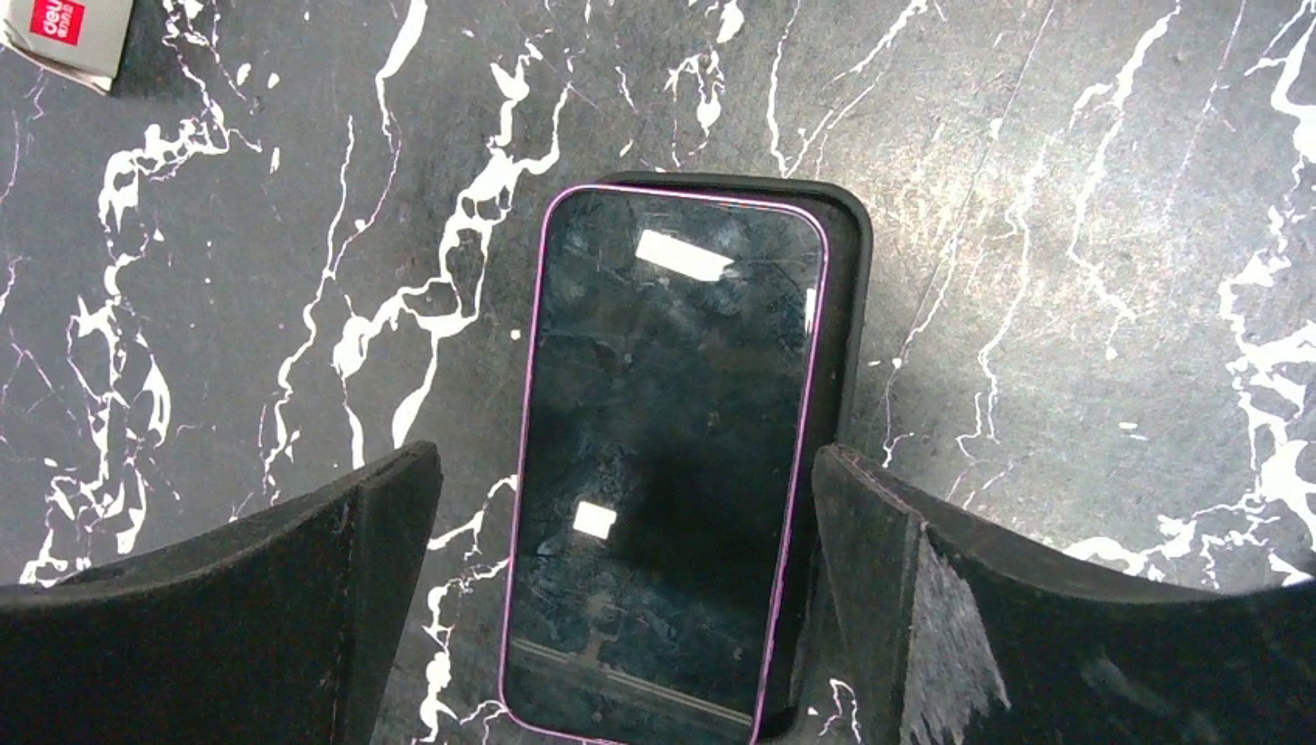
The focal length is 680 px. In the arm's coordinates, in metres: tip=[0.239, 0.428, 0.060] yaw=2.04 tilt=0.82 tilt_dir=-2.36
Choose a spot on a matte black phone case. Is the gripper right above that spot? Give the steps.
Matte black phone case: at (848, 295)
Where the gripper would land: (653, 440)
Offset right in the picture ≈ 0.046 m
Offset up in the picture ≈ 0.036 m
Picture right, in the arm's axes = (cos(yaw), sin(yaw)) = (cos(2.04), sin(2.04)) = (-0.452, 0.892)
Picture up, in the arm's axes = (-sin(yaw), cos(yaw)) = (-0.892, -0.452)
Move = offset right · picture right + offset up · picture up = 0.046 · (-0.452, 0.892) + 0.036 · (-0.892, -0.452) = (-0.053, 0.025) m
New position = tip + move = (0.239, 0.428) + (-0.053, 0.025) = (0.186, 0.453) m
Distance to move = √((-0.053)² + 0.025²) = 0.059 m
Lined up (within 0.02 m)? 0.059 ≥ 0.02, so no
